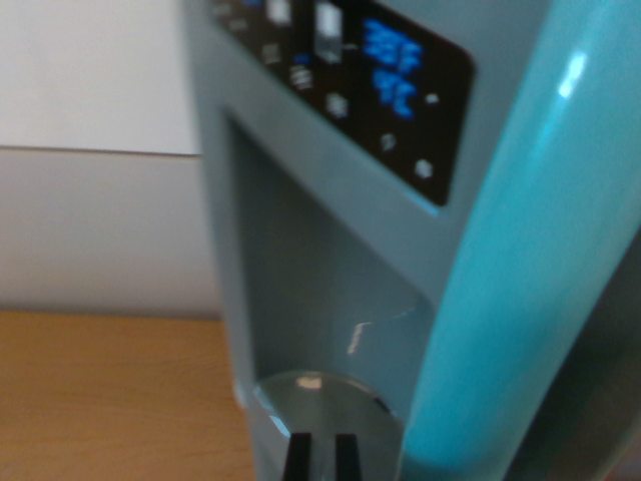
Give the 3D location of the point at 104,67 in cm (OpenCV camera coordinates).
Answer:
(-14.4, -11.8, 40.4)

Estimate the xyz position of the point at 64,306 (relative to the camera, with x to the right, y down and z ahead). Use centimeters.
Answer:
(-24.1, 5.4, 57.0)

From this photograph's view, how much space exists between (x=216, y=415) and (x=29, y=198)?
23.0 cm

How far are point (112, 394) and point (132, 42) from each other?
29.0 cm

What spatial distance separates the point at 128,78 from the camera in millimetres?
411

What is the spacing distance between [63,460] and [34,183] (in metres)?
0.215

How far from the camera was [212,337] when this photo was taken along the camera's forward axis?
0.567 m

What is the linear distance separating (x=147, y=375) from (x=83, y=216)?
0.147 metres

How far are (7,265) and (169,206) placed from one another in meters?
0.159

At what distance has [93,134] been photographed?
1.448ft

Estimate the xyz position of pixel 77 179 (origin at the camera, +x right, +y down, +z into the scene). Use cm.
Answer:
(-18.8, -5.1, 47.0)

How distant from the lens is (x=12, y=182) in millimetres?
469

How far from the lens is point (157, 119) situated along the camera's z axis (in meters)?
0.434

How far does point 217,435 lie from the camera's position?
0.505m

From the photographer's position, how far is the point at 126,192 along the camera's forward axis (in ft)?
1.576

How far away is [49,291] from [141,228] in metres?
0.120

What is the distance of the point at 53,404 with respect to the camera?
1.665ft

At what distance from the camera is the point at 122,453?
0.488 meters

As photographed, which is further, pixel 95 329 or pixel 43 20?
pixel 95 329
